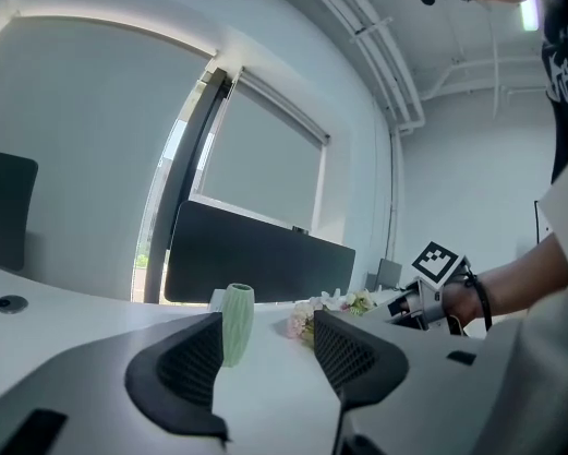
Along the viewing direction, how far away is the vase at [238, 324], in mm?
194 millimeters
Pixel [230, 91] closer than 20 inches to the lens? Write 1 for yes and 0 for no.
0
